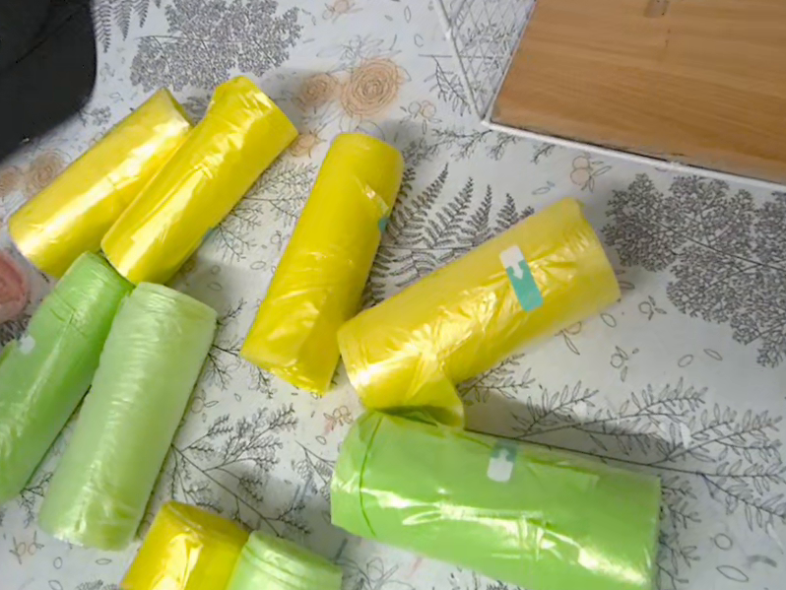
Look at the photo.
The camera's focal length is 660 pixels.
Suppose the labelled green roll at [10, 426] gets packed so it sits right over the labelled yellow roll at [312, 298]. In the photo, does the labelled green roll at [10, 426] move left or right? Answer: Right.
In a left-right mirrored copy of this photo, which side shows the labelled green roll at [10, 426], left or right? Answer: Right.
